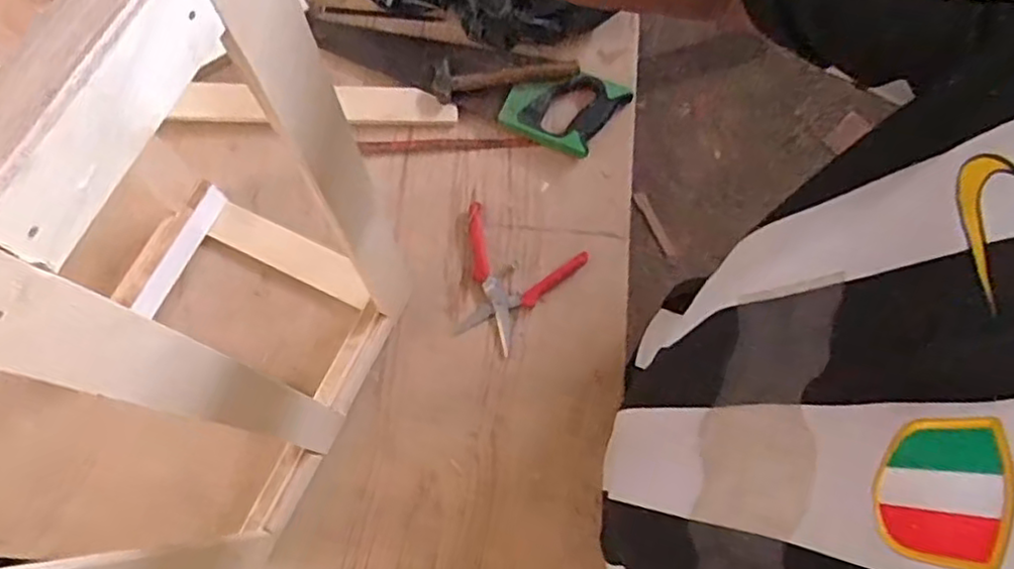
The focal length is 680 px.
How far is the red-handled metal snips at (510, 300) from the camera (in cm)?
83.1
